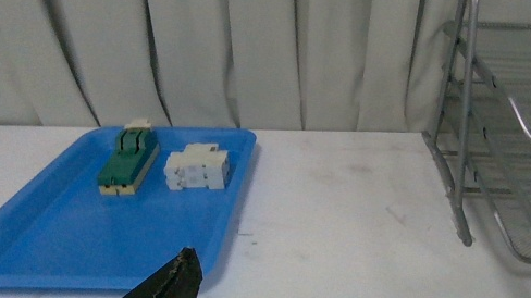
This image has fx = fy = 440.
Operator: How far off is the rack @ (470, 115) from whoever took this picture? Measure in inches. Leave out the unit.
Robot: 20.2
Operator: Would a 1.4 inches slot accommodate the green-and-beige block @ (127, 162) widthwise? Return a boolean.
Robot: false
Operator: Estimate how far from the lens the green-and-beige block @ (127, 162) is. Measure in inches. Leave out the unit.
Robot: 23.1
